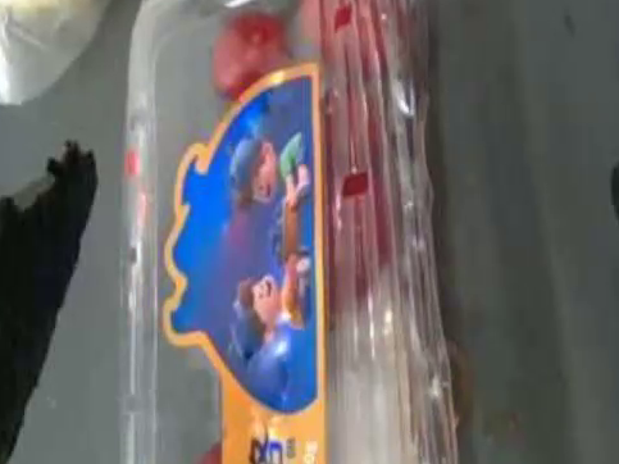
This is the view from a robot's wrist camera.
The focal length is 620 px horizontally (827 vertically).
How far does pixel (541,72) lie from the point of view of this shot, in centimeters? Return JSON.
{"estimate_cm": 16.0}
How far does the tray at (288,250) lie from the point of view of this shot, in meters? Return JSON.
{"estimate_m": 0.158}
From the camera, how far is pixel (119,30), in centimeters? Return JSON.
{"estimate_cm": 27.4}
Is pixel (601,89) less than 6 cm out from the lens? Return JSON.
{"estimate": false}
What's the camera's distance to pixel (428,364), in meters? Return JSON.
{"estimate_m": 0.150}
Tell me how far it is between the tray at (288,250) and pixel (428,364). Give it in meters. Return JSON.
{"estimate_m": 0.040}
